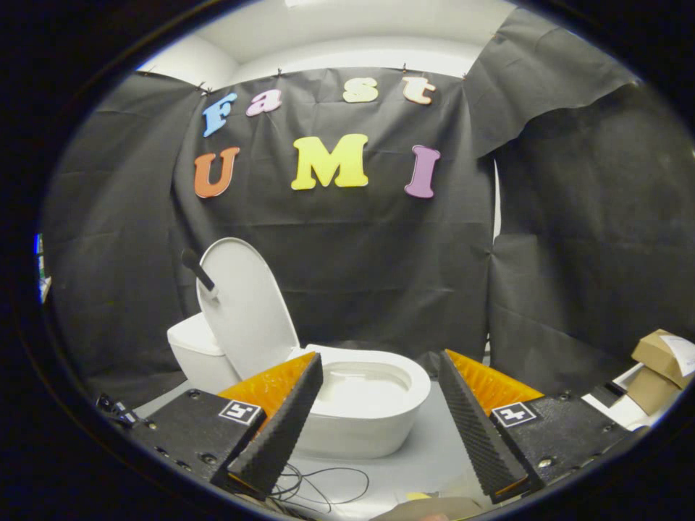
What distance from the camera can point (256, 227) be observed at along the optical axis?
128.3 centimetres

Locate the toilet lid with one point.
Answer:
(247,307)

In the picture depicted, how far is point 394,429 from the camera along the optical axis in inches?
16.81

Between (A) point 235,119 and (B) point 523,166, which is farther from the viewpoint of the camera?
(A) point 235,119

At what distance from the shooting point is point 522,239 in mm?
708

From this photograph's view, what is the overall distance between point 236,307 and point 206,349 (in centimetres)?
16.1

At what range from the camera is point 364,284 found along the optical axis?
1230 mm

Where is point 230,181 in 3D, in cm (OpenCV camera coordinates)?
(-76.8, -56.3, 127.2)

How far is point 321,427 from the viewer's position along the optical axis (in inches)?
16.48

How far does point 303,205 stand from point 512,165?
1.03m

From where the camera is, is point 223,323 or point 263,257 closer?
point 223,323

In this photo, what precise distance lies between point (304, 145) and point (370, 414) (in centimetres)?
137.8

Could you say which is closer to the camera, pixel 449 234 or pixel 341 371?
pixel 341 371

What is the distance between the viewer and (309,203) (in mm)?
1199

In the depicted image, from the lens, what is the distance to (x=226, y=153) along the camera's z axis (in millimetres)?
1242

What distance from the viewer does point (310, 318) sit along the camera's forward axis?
130.8 cm

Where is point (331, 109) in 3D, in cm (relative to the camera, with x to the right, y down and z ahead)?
(-14.4, -100.6, 108.5)

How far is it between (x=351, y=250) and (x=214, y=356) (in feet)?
2.97
